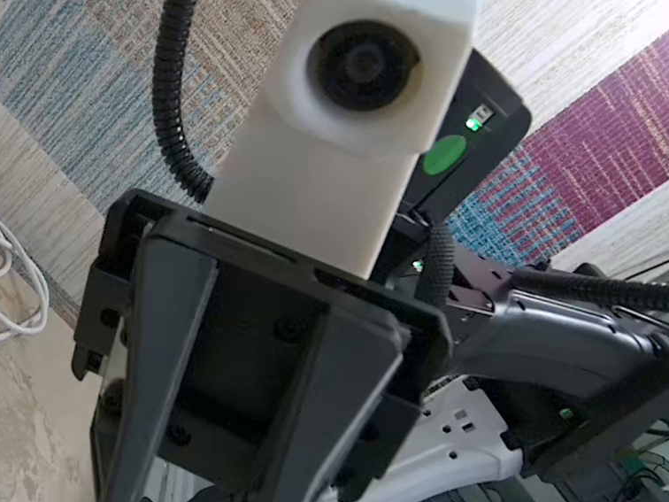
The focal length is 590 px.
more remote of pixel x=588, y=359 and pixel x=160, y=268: pixel x=588, y=359
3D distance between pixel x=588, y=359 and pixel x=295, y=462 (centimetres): 32
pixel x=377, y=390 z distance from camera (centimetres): 15
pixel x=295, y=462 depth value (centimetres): 14
